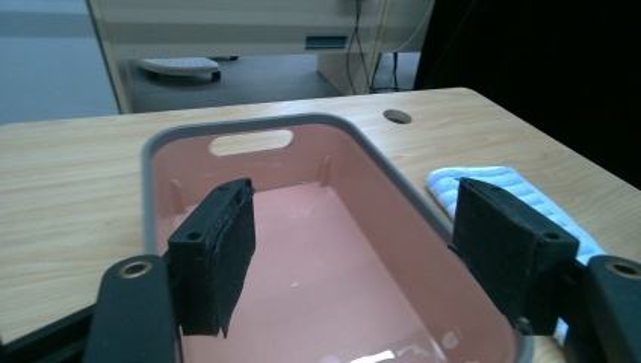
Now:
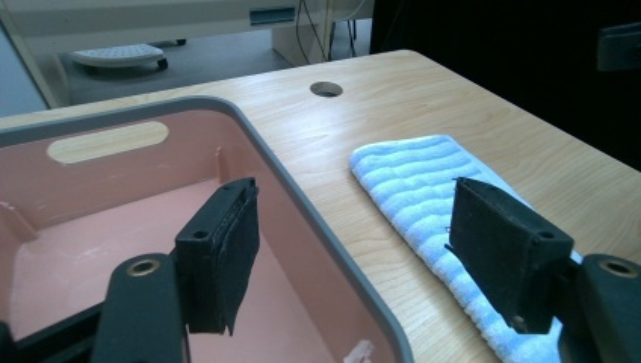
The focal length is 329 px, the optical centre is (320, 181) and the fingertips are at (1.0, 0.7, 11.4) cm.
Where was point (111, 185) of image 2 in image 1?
[242, 177]
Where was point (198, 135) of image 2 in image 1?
[314, 144]
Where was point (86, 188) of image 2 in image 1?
[226, 177]
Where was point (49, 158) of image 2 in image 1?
[210, 149]
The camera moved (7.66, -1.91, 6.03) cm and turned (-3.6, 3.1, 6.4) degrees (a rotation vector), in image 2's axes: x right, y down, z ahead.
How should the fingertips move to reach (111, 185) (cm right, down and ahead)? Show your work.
Match in image 1: (242, 177)
Lens distortion: small
Without the rotation = (242, 177) rotated by (3.6, -3.1, -6.4) degrees = (222, 166)
Parallax in x = 222 − 111 = 111 px
Pixels from centre = 222 − 320 = -98 px
Depth = (focal length × move right − pixels from centre × move ahead) ÷ parallax = (329 × 7.66 − (-98) × 6.03) ÷ 111 = (2520.14 − (-590.94)) ÷ 111 = 3111.08 ÷ 111 = 28.0 cm
Right of the camera ≈ -18.0 cm
Down from the camera ≈ 0.3 cm
Offset = (right, down, depth) − fingertips = (-18.0, 0.3, 28.0) − (1.0, 0.7, 11.4) = (-19.0, -0.4, 16.6) cm
Would closing now pinch that exact spot? no
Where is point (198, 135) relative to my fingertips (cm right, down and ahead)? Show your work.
Match in image 1: (314, 144)
Lens distortion: small
Without the rotation = (314, 144) rotated by (3.6, -3.1, -6.4) degrees = (291, 125)
Parallax in x = 291 − 198 = 93 px
Pixels from centre = 291 − 320 = -29 px
Depth = (focal length × move right − pixels from centre × move ahead) ÷ parallax = (329 × 7.66 − (-29) × 6.03) ÷ 93 = (2520.14 − (-174.87)) ÷ 93 = 2695.01 ÷ 93 = 29.0 cm
Right of the camera = (x − centre x) × depth ÷ focal length = (198 − 320) × 29.0 ÷ 329 = -10.8 cm
Down from the camera = (y − centre y) × depth ÷ focal length = (135 − 181) × 29.0 ÷ 329 = -4.1 cm
Offset = (right, down, depth) − fingertips = (-10.8, -4.1, 29.0) − (1.0, 0.7, 11.4) = (-11.8, -4.8, 17.6) cm
Would closing now pinch that exact spot? no
